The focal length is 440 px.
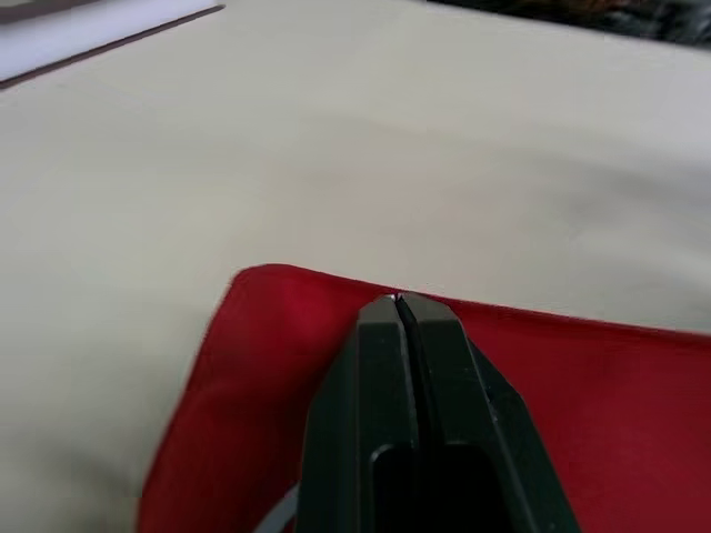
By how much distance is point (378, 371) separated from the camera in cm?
6.5

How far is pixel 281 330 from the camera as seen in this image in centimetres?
10.2

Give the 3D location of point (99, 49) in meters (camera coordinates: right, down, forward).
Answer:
(-0.212, -0.182, 0.352)

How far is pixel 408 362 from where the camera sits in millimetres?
68

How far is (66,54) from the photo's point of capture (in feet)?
1.079

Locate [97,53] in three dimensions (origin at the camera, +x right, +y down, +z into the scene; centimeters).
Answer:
(-21.0, -17.6, 34.6)

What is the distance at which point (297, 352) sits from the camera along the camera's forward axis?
0.324 feet

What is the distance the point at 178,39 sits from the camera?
14.67 inches

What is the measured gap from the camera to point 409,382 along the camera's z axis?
64 mm

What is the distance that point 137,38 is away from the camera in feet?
1.220

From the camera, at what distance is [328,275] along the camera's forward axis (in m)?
0.109
